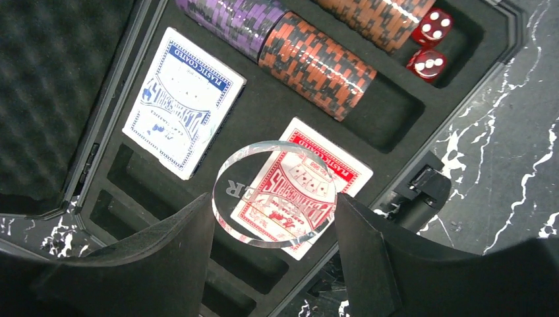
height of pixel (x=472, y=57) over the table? 2.0 inches
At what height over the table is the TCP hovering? 4.6 inches
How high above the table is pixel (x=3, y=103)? 3.2 inches
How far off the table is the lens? 9.9 inches
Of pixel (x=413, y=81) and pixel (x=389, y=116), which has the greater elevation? pixel (x=413, y=81)
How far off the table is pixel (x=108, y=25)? 2.2 inches
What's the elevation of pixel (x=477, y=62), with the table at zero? 2.0 inches
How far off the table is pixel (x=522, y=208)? 0.0 inches
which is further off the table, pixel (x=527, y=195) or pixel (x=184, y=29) pixel (x=184, y=29)
